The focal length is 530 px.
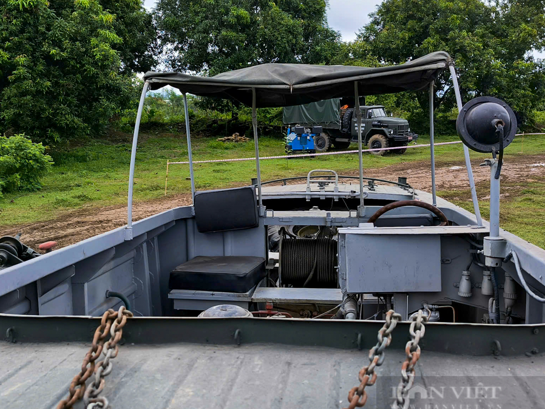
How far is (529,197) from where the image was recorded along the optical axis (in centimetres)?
970

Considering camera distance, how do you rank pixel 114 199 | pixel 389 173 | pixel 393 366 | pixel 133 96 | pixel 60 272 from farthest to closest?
pixel 133 96 → pixel 389 173 → pixel 114 199 → pixel 60 272 → pixel 393 366

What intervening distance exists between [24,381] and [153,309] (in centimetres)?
243

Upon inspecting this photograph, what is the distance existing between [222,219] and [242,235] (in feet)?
0.85

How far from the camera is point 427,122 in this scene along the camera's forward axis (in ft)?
77.0

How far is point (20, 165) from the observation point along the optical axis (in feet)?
38.5

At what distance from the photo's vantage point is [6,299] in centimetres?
254

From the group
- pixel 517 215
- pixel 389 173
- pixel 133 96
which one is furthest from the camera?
pixel 133 96

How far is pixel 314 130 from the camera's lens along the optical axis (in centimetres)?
1817

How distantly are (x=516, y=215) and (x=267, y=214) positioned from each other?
5491mm

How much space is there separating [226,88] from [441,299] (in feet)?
6.93

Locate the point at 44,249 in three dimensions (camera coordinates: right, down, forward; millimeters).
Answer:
(-1291, 252, 3049)

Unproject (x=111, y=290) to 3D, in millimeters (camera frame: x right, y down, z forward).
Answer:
(-1027, 554, 3433)

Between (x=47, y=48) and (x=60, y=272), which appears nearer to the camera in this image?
(x=60, y=272)

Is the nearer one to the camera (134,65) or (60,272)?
(60,272)

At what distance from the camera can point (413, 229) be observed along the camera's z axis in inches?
115

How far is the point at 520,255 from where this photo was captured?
8.65 feet

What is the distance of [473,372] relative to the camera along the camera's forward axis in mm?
1626

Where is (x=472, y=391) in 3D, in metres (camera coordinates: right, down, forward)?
(0.58, 0.55, 1.53)

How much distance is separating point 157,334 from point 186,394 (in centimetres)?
36

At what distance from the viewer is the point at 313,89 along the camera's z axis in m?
3.91

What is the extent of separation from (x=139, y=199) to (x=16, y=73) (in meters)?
5.15

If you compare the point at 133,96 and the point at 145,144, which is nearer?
the point at 133,96
